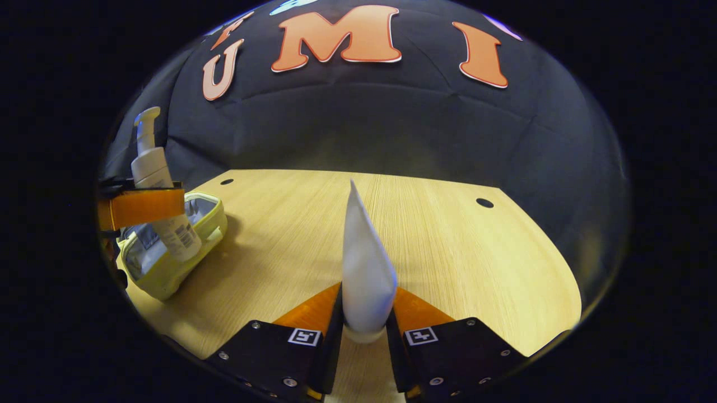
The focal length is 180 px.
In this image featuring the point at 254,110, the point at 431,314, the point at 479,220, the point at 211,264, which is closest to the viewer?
the point at 431,314

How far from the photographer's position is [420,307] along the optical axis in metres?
0.099

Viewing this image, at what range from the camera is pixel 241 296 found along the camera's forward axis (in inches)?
7.26

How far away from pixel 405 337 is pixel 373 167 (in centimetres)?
53.6

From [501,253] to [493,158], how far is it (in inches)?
14.23

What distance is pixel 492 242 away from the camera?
0.287m

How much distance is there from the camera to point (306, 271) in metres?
0.246

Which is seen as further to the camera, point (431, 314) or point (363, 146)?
point (363, 146)

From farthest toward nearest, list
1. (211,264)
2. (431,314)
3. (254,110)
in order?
(254,110) > (211,264) > (431,314)

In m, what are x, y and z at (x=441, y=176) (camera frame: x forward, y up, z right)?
(0.534, 0.111, 0.262)

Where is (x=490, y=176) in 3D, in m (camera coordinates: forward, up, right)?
(0.486, 0.116, 0.440)

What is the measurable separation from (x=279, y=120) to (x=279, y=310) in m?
0.567

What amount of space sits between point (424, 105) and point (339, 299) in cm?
49.7

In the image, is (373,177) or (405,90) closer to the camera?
(405,90)

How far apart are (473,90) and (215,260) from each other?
2.404ft

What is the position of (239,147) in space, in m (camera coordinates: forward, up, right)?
(0.555, 0.261, -0.471)

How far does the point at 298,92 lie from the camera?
39.8cm

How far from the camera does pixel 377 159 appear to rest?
534 mm

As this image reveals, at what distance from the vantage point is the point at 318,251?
28.5 centimetres

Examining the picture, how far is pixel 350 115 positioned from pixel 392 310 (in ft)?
1.637

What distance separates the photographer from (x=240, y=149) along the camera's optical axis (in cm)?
56.3

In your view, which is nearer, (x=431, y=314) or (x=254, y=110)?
(x=431, y=314)

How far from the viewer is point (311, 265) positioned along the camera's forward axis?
0.838 ft
